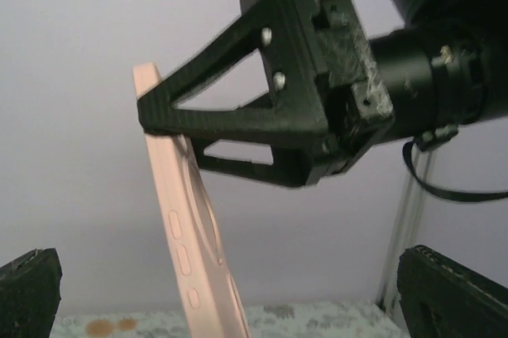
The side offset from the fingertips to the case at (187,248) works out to 1.5 centimeters to the left.
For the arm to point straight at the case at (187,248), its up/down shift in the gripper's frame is 2.5 centimeters down.
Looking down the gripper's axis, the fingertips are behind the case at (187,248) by 3.5 centimeters.
